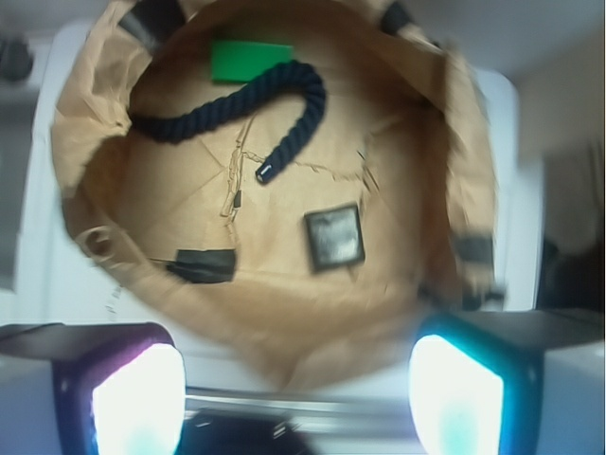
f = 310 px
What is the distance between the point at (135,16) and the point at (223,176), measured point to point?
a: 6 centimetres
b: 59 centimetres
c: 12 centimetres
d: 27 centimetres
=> c: 12 centimetres
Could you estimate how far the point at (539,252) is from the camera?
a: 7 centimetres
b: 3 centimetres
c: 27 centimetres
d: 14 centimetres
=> c: 27 centimetres
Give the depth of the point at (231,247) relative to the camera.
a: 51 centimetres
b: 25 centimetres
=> b: 25 centimetres
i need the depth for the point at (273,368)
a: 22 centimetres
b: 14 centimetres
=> b: 14 centimetres
